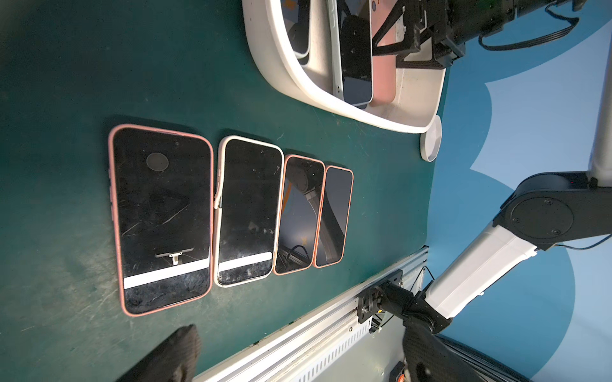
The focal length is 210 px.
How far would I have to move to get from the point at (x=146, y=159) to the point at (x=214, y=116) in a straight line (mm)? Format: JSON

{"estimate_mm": 70}

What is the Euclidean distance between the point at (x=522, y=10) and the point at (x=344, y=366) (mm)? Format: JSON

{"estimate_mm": 592}

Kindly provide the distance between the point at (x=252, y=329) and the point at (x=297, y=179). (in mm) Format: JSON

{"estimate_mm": 193}

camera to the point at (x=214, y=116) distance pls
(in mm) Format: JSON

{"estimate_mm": 205}

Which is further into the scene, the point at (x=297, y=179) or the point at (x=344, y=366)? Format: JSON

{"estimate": "point at (x=344, y=366)"}

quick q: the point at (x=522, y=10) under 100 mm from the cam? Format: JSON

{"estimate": false}

